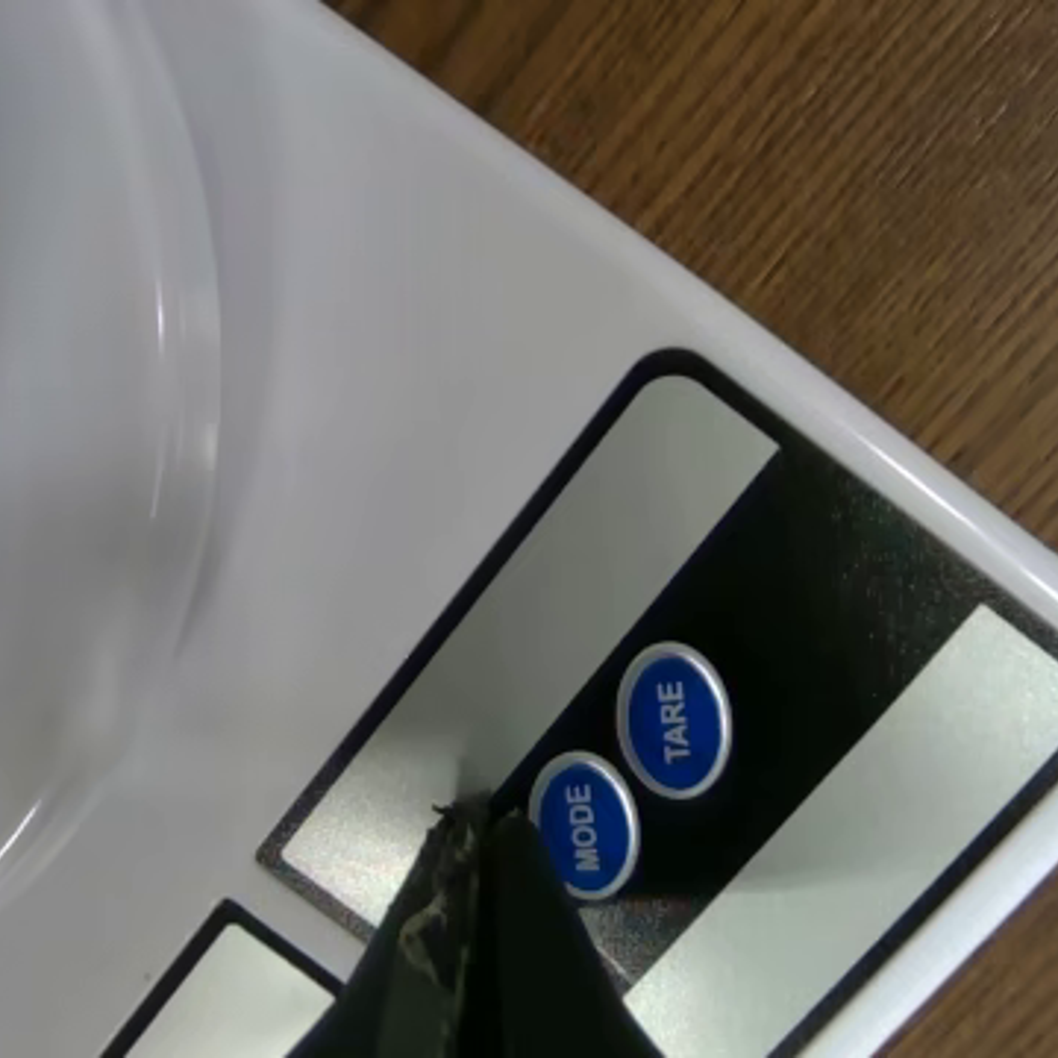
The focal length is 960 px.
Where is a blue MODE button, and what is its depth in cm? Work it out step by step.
Location: (586, 830)
Edge pixels: (558, 756), (619, 890)
Apparent size = sqrt((619 - 558)^2 + (890 - 756)^2) = 147 px
Real size: about 1.5 cm
Distance = focal length * real size / apparent size = 960 * 1.5 / 147 = 9.8 cm
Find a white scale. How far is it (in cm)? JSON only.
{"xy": [853, 504], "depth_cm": 8.8}
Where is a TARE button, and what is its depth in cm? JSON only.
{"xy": [671, 721], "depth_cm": 9.3}
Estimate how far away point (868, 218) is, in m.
0.105
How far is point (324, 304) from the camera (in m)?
0.094
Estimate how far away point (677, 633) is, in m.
0.092
